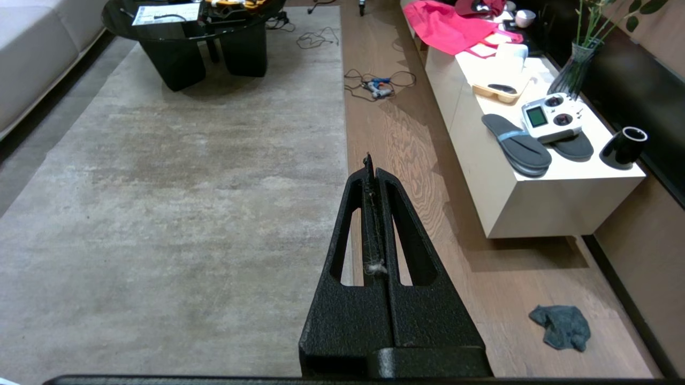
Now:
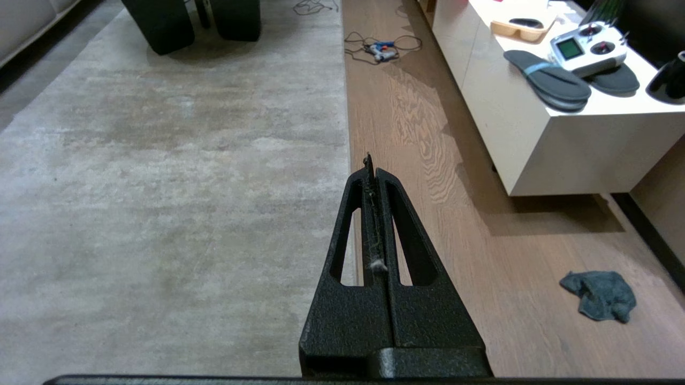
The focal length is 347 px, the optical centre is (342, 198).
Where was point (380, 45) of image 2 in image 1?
[377, 82]
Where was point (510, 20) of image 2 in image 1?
[489, 85]
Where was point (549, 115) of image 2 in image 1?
[516, 179]
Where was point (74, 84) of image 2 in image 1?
[97, 122]
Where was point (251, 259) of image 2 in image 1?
[264, 293]
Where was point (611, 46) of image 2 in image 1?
[570, 118]
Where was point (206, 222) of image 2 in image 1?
[223, 259]
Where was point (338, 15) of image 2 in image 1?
[338, 49]
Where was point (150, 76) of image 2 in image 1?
[166, 113]
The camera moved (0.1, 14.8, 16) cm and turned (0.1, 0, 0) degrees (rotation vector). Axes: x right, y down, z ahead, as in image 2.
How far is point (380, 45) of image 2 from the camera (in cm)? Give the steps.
Match in image 1: (377, 82)
Lens distortion: small
Corrected for the turn = (377, 82) rotated by (-0.1, 0, 0) degrees = (377, 83)
Parallax in y = 83 − 45 = 38 px
Pixels from centre = 83 − 198 = -115 px
Depth = (focal length × move down − pixels from centre × move ahead) ÷ parallax = (347 × 14.8 − (-115) × 16) ÷ 38 = (5135.6 − (-1840)) ÷ 38 = 6975.6 ÷ 38 = 183.6 cm
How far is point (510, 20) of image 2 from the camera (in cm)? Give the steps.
Match in image 1: (489, 85)
Lens distortion: small
Corrected for the turn = (489, 85) rotated by (-0.1, 0, 0) degrees = (489, 86)
Parallax in y = 86 − 20 = 66 px
Pixels from centre = 86 − 198 = -112 px
Depth = (focal length × move down − pixels from centre × move ahead) ÷ parallax = (347 × 14.8 − (-112) × 16) ÷ 66 = (5135.6 − (-1792)) ÷ 66 = 6927.6 ÷ 66 = 105.0 cm
